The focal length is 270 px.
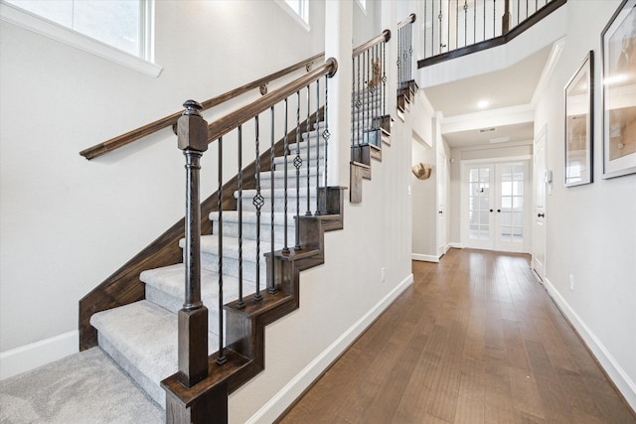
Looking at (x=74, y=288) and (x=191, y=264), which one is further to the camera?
(x=74, y=288)

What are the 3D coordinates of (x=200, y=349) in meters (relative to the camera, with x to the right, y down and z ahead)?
(-0.41, 0.48, 0.95)

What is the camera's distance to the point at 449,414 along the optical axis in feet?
4.26

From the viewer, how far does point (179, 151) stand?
2059 millimetres

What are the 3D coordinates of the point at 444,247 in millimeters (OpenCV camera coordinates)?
(2612, 737, 5574)

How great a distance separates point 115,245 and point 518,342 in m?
2.87

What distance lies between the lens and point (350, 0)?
1828 millimetres

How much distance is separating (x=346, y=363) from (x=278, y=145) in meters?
2.26

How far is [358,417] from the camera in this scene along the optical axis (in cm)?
129

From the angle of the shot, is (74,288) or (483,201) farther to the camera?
(483,201)

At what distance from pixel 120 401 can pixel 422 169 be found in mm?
4829

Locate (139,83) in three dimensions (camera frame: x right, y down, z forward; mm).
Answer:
(-1205, -866, 1826)

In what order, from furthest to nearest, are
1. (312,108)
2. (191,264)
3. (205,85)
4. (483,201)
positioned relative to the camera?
(483,201) > (312,108) > (205,85) > (191,264)

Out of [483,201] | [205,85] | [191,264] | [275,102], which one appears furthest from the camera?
[483,201]

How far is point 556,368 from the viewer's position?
1.66m

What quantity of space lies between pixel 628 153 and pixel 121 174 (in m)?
2.92

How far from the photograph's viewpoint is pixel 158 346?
1.24 metres

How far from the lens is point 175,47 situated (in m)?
2.04

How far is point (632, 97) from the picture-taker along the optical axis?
1.40m

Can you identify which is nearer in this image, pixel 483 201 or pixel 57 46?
pixel 57 46

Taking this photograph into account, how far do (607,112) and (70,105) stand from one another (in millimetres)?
3213

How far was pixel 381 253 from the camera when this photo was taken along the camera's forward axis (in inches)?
97.0

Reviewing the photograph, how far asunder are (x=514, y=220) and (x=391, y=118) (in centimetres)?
478
